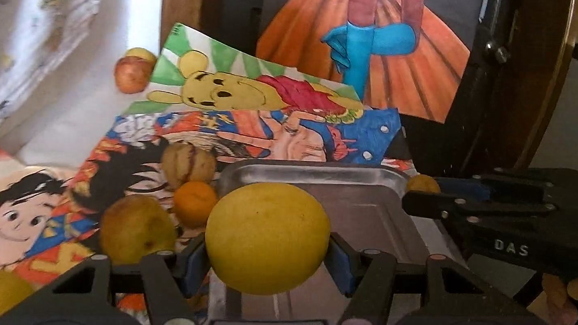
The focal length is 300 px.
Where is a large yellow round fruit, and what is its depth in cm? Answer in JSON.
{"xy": [266, 236], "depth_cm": 11.7}
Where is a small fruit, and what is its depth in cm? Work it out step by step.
Position in the image: (194, 199)
Edges: (182, 223), (204, 182)
Size in pixels = sqrt((204 - 182)^2 + (223 - 182)^2) = 47 px
True size: about 3.7 cm
Depth = focal length * true size / size in pixels = 300 * 3.7 / 47 = 23.6 cm
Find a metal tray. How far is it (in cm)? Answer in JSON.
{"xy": [361, 198], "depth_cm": 29.3}
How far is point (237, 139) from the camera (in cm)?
34.9
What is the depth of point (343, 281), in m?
0.11
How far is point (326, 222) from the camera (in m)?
0.13
